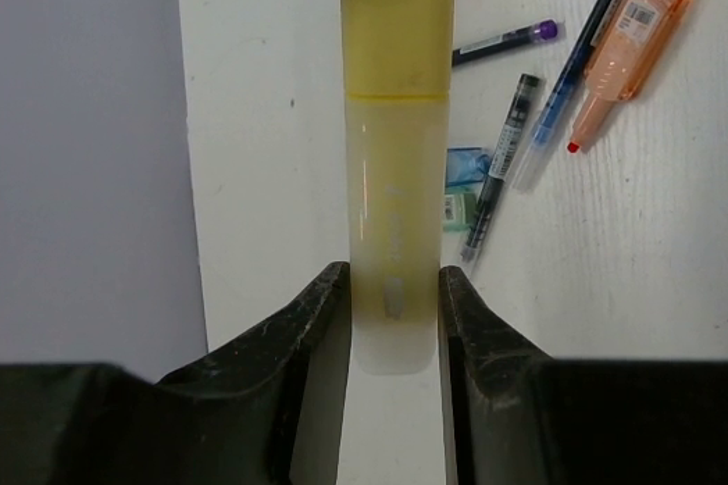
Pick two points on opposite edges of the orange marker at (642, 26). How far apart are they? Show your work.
Actual size ~ 2.6 cm
Edge pixels: (617, 12), (667, 41)
Size in pixels = sqrt((667 - 617)**2 + (41 - 12)**2) = 58 px
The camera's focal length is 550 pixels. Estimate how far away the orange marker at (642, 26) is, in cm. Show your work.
Distance = focal length * actual size / size in pixels = 550 * 2.6 / 58 = 24.7 cm
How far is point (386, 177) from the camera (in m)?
0.13
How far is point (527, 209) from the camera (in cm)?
30.1
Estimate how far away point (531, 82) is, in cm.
28.7
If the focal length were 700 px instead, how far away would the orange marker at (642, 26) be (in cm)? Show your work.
Distance = focal length * actual size / size in pixels = 700 * 2.6 / 58 = 31.4 cm
